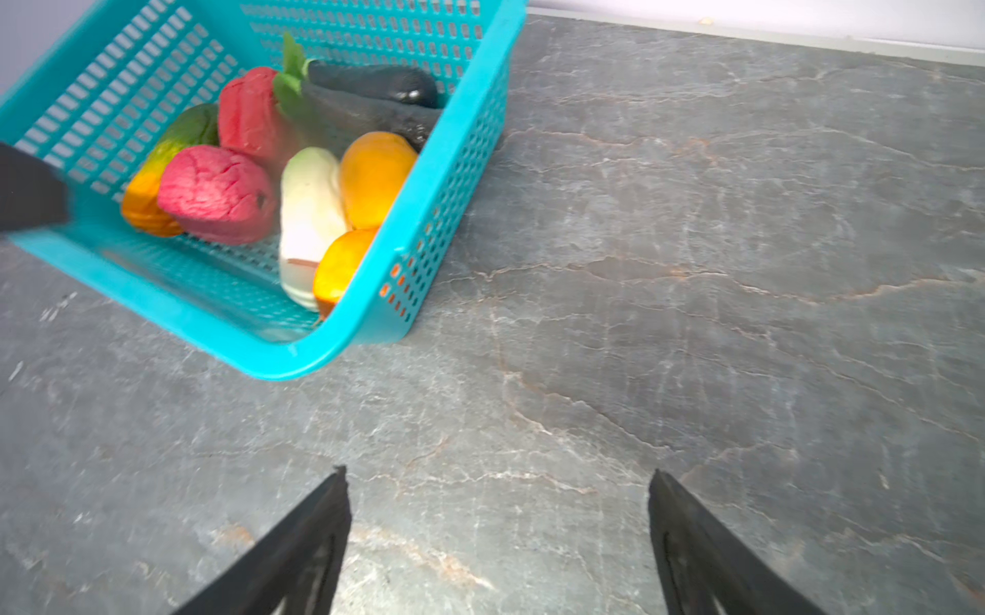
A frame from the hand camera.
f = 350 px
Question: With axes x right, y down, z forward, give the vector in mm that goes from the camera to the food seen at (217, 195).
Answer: [-199, -66, 244]

